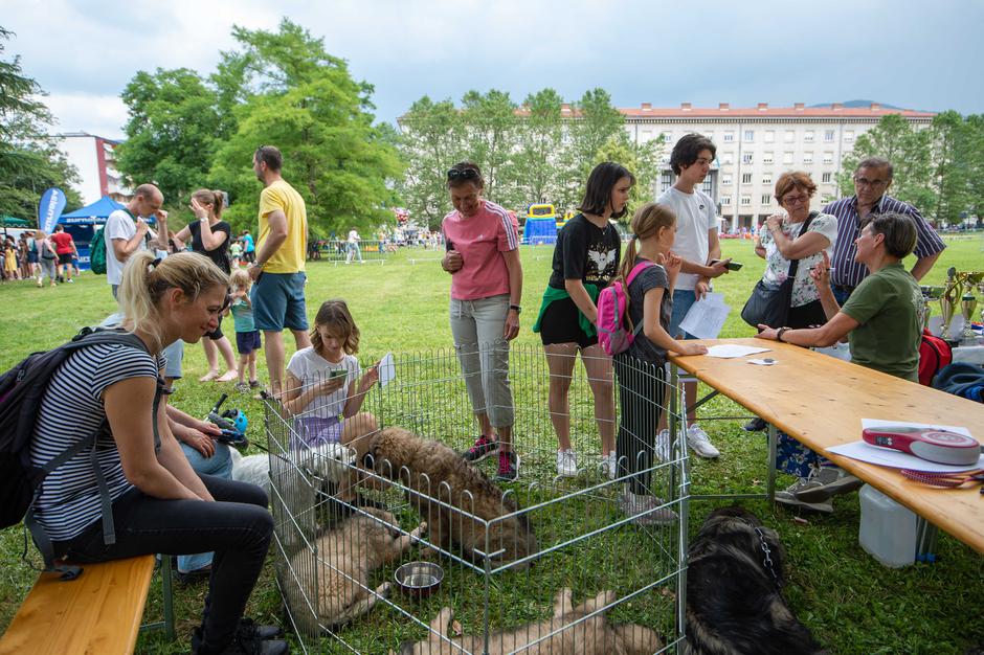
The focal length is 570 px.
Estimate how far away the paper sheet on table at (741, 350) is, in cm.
346.1
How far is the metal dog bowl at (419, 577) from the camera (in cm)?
269.5
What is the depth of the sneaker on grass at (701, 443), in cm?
452.0
